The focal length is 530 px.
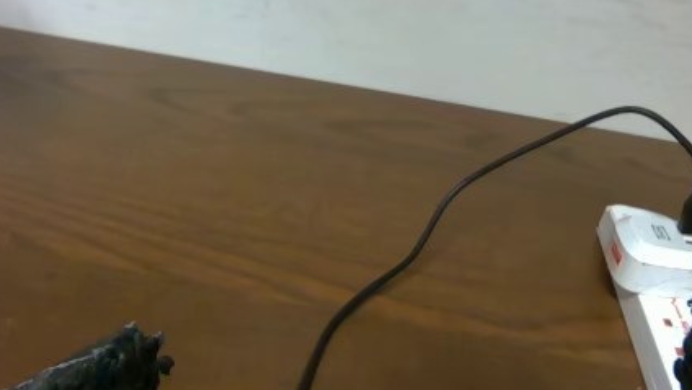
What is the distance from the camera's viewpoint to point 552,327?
323mm

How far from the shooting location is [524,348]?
0.31 meters

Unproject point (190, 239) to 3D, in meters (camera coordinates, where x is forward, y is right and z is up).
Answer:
(0.381, -0.106, -0.030)

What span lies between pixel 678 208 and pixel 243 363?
0.39 metres

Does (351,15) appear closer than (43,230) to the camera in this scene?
No

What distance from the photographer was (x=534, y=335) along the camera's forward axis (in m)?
0.32

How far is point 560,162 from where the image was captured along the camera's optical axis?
1.648ft

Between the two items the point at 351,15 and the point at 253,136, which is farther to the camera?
the point at 351,15

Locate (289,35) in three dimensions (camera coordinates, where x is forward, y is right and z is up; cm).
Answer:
(60.9, -6.2, 18.2)

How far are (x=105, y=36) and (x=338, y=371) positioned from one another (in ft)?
1.80

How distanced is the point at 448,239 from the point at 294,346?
14.7cm

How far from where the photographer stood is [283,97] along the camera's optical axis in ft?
1.91

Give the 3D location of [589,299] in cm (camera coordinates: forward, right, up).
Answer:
(34.5, 16.6, -7.1)

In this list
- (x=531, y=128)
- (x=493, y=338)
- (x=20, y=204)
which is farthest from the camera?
(x=531, y=128)

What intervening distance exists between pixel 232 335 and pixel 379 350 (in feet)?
0.28

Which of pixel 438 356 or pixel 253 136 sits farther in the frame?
pixel 253 136

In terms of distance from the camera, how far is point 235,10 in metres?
0.61

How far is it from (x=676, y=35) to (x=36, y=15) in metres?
0.73

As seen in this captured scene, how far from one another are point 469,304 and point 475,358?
0.139 feet

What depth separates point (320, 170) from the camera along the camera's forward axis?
0.47m

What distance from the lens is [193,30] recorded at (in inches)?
24.94

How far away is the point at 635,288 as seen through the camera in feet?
1.02

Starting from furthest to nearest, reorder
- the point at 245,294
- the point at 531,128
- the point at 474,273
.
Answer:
the point at 531,128
the point at 474,273
the point at 245,294
